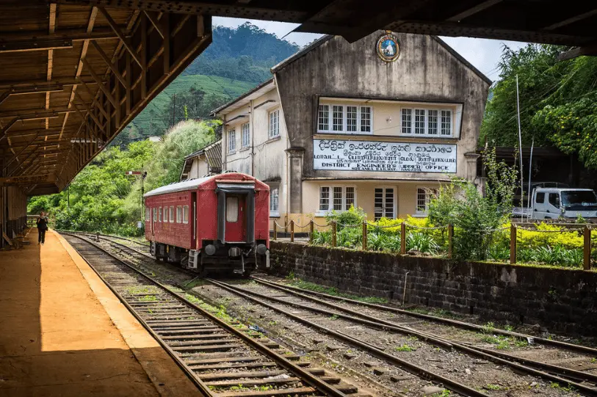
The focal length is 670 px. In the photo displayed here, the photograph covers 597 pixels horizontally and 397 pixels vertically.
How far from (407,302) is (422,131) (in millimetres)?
13937

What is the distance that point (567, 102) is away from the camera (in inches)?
1396

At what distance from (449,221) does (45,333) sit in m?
8.47

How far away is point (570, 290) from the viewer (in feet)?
35.3

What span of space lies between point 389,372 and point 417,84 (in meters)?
20.2

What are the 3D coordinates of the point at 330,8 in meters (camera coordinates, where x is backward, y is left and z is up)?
(-6.35, -0.30, 1.80)

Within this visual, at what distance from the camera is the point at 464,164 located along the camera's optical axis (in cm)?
2819

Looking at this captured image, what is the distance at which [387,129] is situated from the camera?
27.0 meters

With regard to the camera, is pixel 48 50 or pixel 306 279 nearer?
pixel 48 50

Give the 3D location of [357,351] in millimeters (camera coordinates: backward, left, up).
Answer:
(-10195, -904, -2333)

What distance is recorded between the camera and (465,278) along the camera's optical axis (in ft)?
43.3

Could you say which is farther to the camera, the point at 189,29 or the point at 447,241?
the point at 447,241

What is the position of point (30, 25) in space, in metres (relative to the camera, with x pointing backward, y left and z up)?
(-9.33, 3.73, 2.41)

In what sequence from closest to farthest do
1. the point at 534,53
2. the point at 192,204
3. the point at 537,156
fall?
1. the point at 192,204
2. the point at 537,156
3. the point at 534,53

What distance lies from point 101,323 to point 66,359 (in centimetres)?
273

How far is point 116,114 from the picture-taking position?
1334 cm

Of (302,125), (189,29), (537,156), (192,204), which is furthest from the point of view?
(537,156)

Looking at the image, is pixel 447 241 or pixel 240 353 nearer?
pixel 240 353

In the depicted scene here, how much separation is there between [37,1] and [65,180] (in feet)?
118

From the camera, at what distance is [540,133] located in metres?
38.4

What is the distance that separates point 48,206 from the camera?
260ft

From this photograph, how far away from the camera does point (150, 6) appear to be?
20.6 feet

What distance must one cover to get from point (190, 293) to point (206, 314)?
14.5 feet
